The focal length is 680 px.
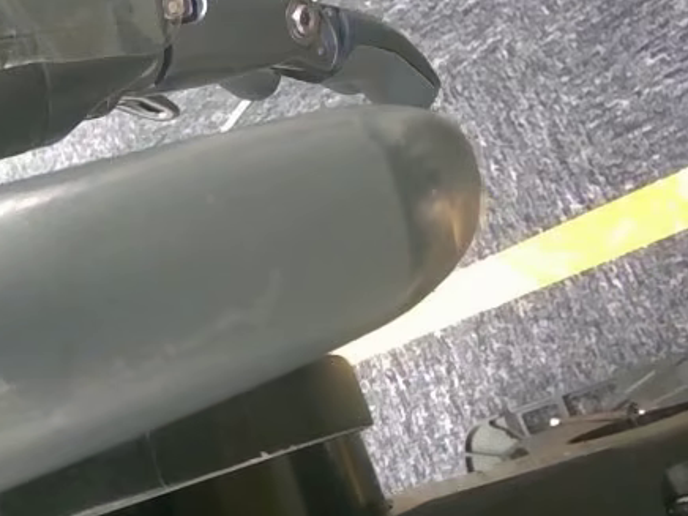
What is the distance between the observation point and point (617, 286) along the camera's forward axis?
0.597 meters

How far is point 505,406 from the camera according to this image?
64.0cm

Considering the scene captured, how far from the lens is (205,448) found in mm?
120

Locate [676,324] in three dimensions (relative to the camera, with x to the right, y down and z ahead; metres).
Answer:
(0.259, 0.053, 0.575)

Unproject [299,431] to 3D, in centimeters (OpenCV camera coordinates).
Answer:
(-0.9, 3.4, 13.4)

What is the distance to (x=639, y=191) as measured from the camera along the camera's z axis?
59.2 cm

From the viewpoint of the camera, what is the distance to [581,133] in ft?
2.021

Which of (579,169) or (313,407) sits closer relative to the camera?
(313,407)

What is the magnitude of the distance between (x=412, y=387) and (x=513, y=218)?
0.189 m

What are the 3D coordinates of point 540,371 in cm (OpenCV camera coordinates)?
(17.0, 10.1, 62.7)

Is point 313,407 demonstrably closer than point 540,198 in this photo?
Yes

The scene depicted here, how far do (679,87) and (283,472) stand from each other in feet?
1.829

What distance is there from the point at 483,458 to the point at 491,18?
1.335ft

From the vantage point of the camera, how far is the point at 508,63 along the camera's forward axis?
2.144 ft

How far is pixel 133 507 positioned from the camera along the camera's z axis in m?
0.113

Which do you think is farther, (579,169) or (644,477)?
(579,169)

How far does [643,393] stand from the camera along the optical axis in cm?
57.3

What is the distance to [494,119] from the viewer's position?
2.156 feet

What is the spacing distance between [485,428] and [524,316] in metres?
0.108

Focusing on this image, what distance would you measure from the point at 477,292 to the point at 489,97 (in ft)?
0.600
